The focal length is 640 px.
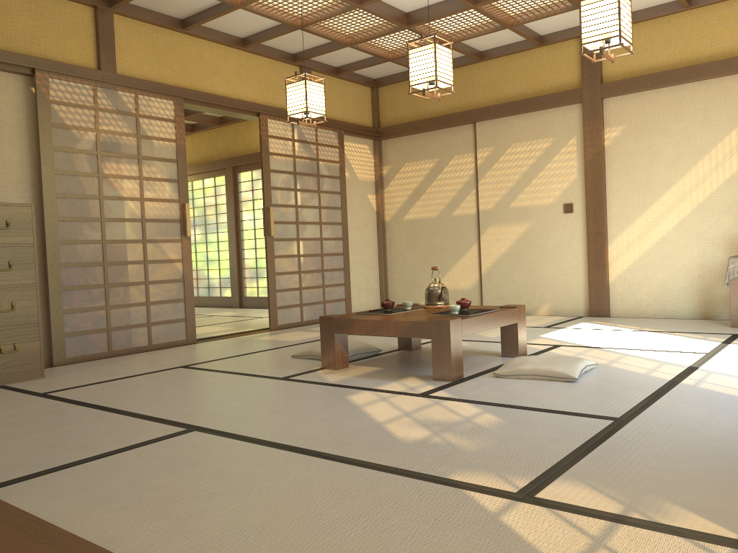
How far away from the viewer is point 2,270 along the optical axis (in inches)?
163

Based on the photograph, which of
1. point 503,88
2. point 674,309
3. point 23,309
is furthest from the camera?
point 503,88

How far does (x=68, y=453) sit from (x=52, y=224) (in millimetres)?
2875

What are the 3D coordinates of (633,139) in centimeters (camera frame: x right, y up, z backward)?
(263, 136, -634)

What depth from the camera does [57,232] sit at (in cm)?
492

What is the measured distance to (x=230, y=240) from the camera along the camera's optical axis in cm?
1013

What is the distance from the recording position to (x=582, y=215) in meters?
6.70

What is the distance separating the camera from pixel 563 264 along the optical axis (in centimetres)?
685

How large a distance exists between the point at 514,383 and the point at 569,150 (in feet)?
13.1

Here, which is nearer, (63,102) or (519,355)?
(519,355)

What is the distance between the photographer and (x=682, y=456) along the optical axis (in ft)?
7.17

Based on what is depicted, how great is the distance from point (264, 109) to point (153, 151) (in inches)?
58.7

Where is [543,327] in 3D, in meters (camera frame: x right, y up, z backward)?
(1.61, -0.47, -5.91)

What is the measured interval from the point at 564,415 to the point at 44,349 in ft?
13.1

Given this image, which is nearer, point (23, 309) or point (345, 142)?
point (23, 309)

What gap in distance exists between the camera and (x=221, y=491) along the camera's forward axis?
205 cm

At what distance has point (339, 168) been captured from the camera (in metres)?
7.56

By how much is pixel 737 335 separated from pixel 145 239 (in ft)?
15.9

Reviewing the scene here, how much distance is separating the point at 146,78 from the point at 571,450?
16.2 feet

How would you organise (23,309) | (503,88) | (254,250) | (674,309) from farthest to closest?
1. (254,250)
2. (503,88)
3. (674,309)
4. (23,309)

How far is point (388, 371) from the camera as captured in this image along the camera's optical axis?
4044mm

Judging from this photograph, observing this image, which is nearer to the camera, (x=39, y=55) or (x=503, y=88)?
(x=39, y=55)

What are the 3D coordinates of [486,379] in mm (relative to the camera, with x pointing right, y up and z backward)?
(666, -588, -3635)
